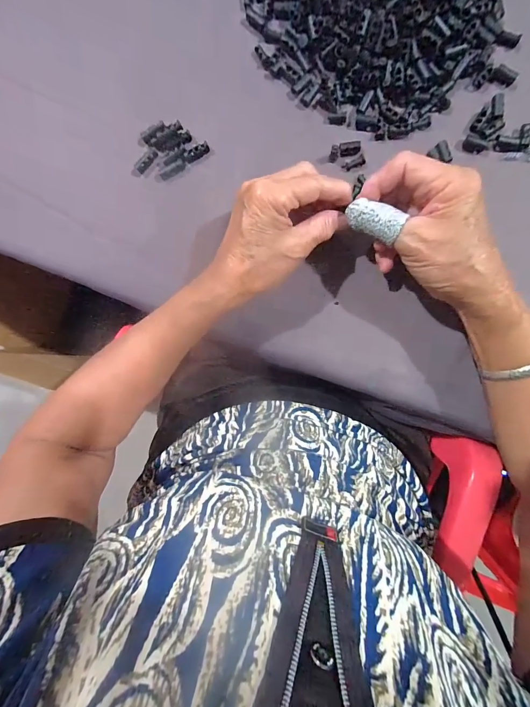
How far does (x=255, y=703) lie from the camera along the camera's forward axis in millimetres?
142

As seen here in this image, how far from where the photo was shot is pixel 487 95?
0.901 ft

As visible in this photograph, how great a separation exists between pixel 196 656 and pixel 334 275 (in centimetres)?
28.0

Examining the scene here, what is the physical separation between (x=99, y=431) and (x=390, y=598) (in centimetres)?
25.5

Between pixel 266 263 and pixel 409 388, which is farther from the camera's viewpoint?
pixel 409 388

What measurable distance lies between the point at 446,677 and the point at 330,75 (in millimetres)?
432

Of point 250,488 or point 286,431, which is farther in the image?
point 286,431

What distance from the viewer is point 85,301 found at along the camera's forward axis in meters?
0.834

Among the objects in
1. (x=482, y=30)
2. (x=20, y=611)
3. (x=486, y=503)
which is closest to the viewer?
(x=20, y=611)

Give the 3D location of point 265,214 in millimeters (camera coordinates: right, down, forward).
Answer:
(1, -98, 225)

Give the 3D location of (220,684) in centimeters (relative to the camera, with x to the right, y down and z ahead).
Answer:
(-2.0, 15.1, 14.6)

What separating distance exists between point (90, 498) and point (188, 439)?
0.101 meters

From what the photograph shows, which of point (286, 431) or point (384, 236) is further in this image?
point (286, 431)

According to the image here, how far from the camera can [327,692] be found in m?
0.152

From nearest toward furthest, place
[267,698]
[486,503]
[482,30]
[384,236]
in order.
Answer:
[267,698], [384,236], [482,30], [486,503]

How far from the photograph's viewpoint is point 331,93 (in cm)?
28.0

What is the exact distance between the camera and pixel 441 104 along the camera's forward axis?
27.5 centimetres

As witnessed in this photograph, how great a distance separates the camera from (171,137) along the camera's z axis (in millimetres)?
290

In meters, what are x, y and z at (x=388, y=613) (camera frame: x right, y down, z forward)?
(0.074, 0.156, 0.192)

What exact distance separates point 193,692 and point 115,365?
0.206 m

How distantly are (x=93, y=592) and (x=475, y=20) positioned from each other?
1.617 feet

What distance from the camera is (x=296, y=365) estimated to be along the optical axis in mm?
316

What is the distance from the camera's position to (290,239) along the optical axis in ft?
0.776
